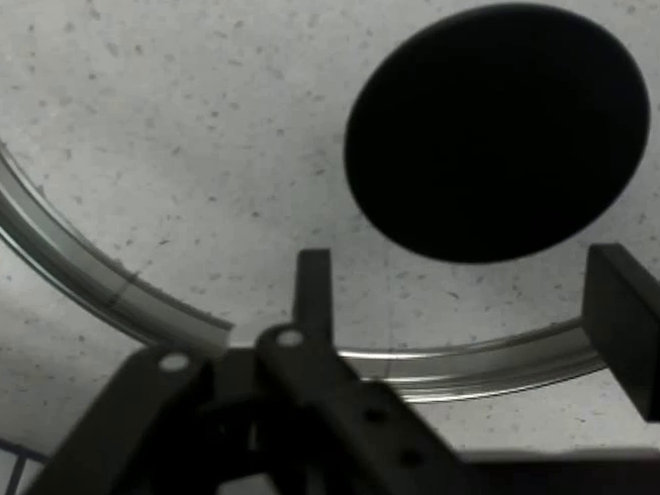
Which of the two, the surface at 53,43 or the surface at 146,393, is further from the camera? the surface at 53,43
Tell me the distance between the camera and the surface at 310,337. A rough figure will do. 5 inches
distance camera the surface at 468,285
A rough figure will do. 10 inches
